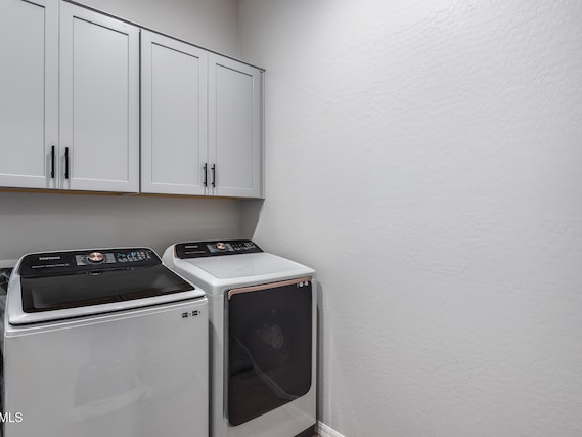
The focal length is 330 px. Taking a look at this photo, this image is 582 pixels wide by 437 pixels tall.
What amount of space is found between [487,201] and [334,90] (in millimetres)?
979

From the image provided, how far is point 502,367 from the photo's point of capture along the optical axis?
131cm

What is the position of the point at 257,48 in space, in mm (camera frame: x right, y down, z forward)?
(-244, -1209, 2367)

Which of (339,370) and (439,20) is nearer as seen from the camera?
(439,20)

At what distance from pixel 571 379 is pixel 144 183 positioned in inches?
77.5

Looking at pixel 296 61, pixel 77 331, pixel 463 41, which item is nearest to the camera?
pixel 77 331

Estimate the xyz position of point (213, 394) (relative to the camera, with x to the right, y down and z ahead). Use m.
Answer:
(-0.37, 0.82, 1.55)

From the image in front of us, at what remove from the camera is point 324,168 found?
75.9 inches

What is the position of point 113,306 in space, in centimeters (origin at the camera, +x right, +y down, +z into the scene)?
(-67, 33, 123)

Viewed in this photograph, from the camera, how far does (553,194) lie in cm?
119

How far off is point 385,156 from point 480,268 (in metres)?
0.65

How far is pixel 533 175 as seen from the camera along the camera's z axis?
1.23 m

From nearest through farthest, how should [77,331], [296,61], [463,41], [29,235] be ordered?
[77,331] < [463,41] < [29,235] < [296,61]

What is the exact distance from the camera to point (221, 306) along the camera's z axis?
1.52m

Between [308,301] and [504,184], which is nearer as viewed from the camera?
[504,184]

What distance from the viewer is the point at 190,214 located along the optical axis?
232cm

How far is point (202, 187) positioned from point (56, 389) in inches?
47.8

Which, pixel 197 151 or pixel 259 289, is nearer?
pixel 259 289

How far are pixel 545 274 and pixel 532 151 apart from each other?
1.43 feet

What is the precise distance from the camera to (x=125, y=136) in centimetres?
169

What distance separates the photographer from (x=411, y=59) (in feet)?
5.07

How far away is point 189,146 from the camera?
1.94 meters

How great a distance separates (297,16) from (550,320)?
2.01 meters
